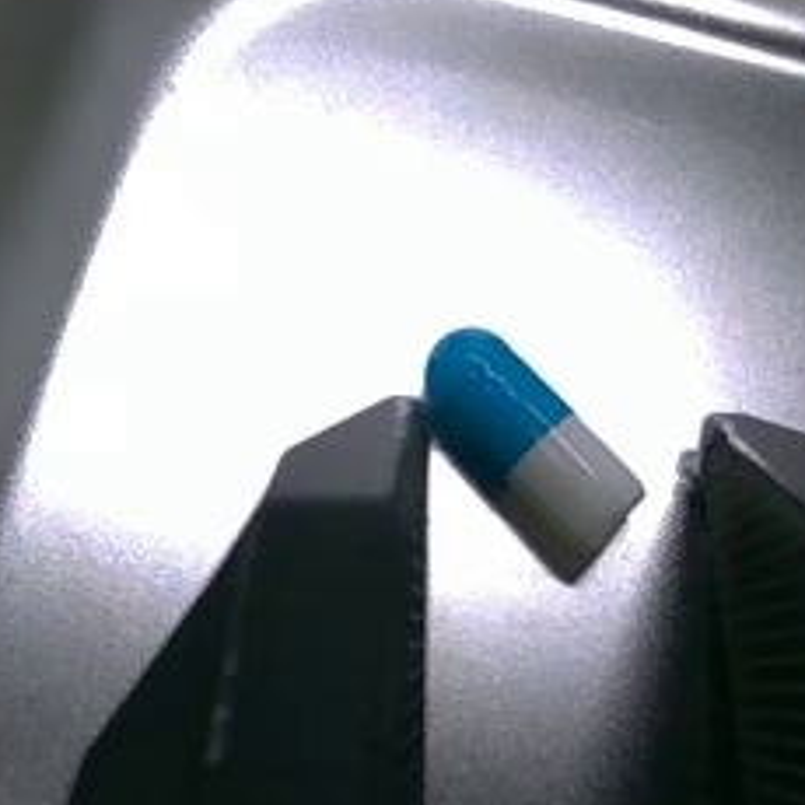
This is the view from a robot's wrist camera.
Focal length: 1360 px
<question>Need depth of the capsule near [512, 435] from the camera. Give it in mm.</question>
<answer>Maybe 102 mm.</answer>
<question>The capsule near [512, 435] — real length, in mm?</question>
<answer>Maybe 19 mm.</answer>
